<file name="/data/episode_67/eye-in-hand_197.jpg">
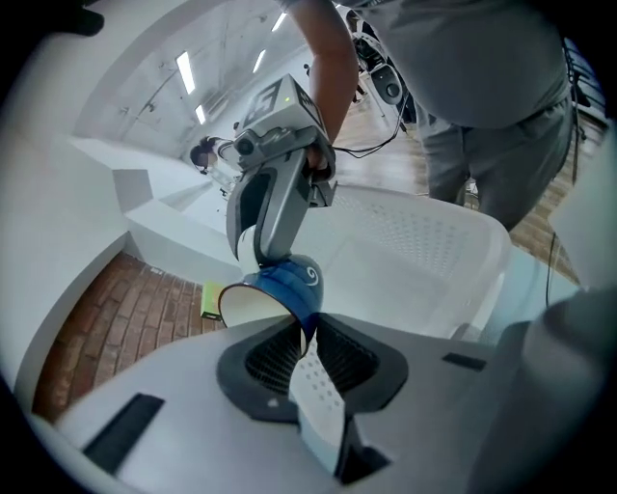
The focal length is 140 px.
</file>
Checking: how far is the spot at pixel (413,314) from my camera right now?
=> 9.5 inches.
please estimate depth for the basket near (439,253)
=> 7.0 inches.
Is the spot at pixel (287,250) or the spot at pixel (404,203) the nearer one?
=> The spot at pixel (287,250).
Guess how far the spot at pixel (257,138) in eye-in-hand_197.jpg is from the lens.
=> 4.8 inches.
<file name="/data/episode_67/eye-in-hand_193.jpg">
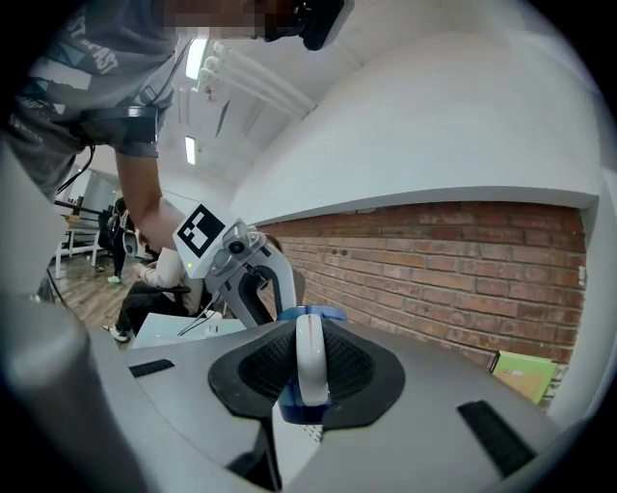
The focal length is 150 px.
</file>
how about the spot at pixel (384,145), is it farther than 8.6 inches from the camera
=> Yes.
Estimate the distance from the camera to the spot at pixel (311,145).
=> 41.7 inches.
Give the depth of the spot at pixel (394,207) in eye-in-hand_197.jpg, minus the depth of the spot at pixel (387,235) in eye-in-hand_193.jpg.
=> -16.6 inches.
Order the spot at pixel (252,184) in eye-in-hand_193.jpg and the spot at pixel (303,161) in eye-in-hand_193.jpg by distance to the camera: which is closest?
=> The spot at pixel (303,161) in eye-in-hand_193.jpg.
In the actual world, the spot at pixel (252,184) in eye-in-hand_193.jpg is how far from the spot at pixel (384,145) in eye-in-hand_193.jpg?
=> 90.0 inches.
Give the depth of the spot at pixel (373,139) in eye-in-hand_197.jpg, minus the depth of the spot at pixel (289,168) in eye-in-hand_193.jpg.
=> 18.3 inches.
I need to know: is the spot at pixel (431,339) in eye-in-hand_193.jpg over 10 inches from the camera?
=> Yes.
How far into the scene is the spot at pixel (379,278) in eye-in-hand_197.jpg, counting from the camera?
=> 12.8 inches.
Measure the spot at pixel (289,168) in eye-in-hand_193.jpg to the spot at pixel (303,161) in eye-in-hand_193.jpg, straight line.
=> 8.8 inches.
